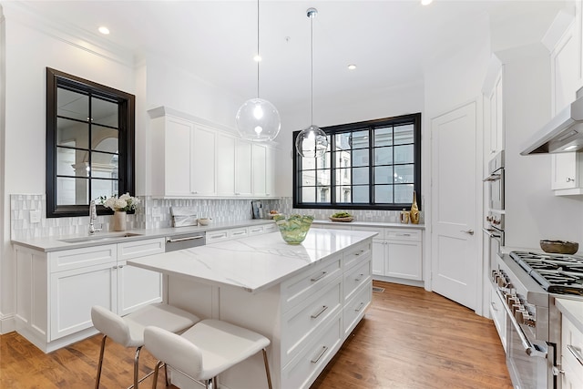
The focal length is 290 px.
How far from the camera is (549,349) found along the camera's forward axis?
122 centimetres

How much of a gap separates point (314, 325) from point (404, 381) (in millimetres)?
795

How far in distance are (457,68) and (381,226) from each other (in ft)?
7.45

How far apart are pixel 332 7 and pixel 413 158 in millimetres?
2769

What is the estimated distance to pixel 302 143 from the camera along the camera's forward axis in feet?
10.5

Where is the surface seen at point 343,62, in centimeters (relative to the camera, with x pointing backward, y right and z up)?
(-385, 70, 177)

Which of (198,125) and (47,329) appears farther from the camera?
(198,125)

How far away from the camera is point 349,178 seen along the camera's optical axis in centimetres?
531

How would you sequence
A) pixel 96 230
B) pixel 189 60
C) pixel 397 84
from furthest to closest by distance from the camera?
pixel 397 84
pixel 189 60
pixel 96 230

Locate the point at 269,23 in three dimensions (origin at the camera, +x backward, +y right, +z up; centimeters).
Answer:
(-299, -23, 178)

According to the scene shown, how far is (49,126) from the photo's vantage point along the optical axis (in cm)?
293

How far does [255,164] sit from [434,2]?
3458 millimetres

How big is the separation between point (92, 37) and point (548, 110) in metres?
4.47

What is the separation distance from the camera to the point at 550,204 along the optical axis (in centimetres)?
215

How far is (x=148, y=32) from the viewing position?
125 inches

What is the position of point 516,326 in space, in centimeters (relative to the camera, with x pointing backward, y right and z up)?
(-153, 120, -71)

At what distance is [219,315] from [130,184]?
8.87ft

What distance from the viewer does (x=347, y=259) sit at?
2.39m

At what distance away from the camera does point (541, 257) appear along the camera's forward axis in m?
1.86

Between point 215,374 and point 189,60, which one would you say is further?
point 189,60

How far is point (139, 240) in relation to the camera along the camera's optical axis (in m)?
3.00

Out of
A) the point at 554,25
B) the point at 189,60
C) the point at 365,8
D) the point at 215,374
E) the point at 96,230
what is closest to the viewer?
the point at 215,374

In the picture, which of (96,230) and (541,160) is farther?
(96,230)
